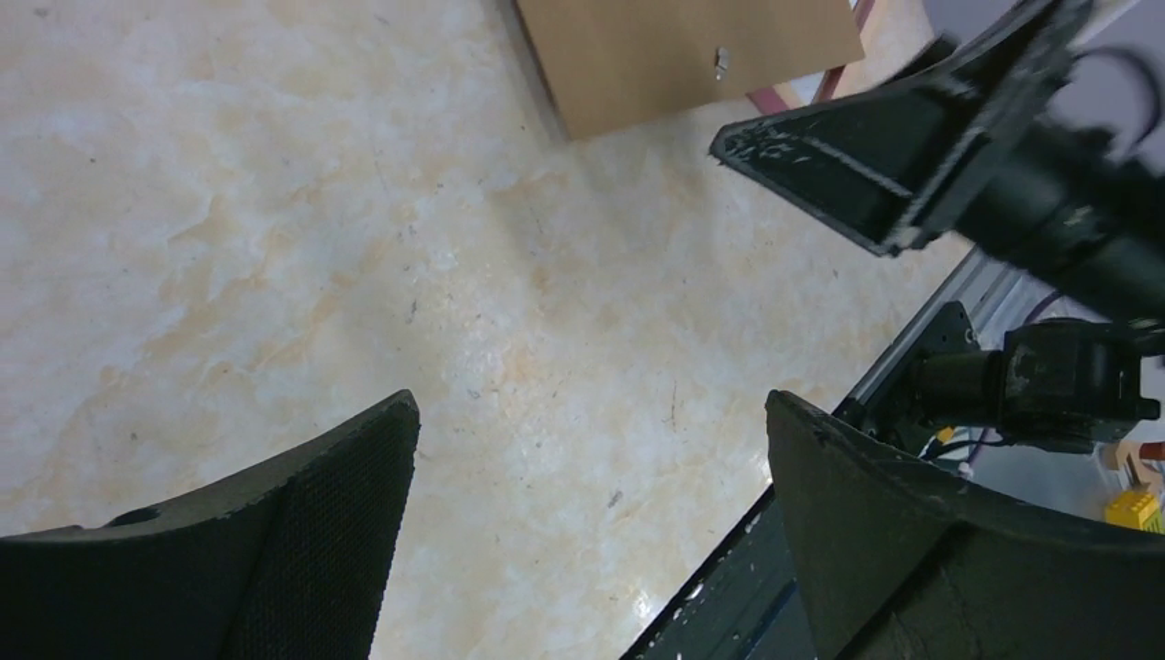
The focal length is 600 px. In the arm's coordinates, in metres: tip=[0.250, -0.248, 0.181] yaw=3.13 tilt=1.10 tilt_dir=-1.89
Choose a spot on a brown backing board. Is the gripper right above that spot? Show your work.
Brown backing board: at (624, 48)
Spot straight below the gripper: (416, 412)
Error right in the image ≈ 0.109 m
Error up in the image ≈ 0.221 m
Image right, in the arm's axes = (cos(yaw), sin(yaw)) = (cos(3.13), sin(3.13)) = (-1.000, 0.012)
Image up, in the arm's axes = (-sin(yaw), cos(yaw)) = (-0.012, -1.000)
Move = error right × image right + error up × image up = 0.109 × (-1.000, 0.012) + 0.221 × (-0.012, -1.000) = (-0.112, -0.220) m
Target = tip + move = (0.250, -0.248) + (-0.112, -0.220) = (0.138, -0.468) m
Length of the move = √((-0.112)² + (-0.220)²) = 0.247 m
Lined up (within 0.02 m)? 0.247 ≥ 0.02, so no
